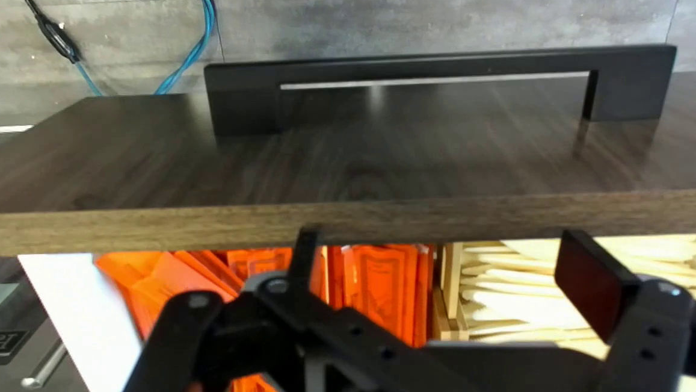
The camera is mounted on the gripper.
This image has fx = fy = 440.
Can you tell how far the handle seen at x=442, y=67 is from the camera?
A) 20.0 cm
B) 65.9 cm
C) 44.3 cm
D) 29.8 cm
A)
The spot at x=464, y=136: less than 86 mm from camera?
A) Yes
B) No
B)
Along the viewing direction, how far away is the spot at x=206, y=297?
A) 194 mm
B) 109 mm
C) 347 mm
B)
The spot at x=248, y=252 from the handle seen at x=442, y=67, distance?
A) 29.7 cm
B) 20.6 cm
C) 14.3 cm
C)
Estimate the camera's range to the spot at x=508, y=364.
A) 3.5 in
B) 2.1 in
A)
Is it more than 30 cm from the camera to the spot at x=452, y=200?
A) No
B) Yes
A)
